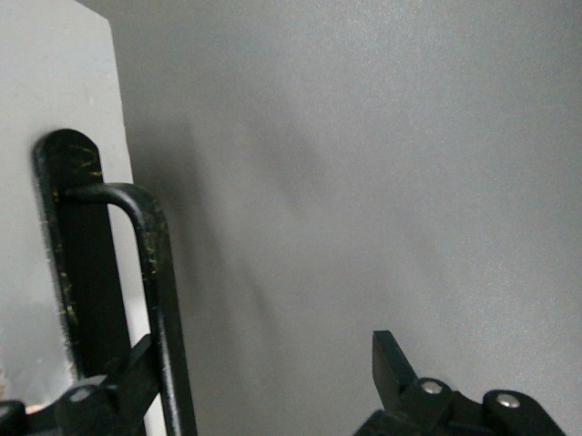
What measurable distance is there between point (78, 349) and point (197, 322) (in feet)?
0.588

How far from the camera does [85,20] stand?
154 millimetres

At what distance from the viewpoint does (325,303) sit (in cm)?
28.4

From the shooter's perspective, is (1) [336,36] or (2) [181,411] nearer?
(2) [181,411]

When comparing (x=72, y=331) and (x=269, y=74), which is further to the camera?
(x=269, y=74)

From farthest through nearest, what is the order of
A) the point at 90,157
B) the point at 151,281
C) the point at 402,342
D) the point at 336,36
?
the point at 402,342, the point at 336,36, the point at 90,157, the point at 151,281

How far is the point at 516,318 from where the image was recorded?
25.7 centimetres

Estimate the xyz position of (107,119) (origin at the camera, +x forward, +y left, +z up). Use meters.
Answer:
(0.160, 0.084, 0.045)

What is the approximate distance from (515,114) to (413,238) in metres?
0.109

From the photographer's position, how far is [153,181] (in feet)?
0.975

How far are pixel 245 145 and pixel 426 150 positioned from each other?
0.135 meters

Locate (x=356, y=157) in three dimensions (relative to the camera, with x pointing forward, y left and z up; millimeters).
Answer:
(262, -49, 45)

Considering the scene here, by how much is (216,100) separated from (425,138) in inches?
6.30

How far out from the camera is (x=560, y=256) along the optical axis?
24.5cm

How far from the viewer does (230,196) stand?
0.936ft

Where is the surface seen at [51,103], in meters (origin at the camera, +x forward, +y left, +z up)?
(0.138, 0.094, 0.045)

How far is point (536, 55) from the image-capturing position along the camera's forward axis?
230 millimetres

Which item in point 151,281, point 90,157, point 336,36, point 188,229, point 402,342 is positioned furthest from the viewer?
point 188,229

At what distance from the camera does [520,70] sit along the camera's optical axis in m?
0.232

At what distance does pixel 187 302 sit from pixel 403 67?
0.835 ft

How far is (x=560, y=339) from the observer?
0.254 meters

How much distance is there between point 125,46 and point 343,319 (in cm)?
28.1
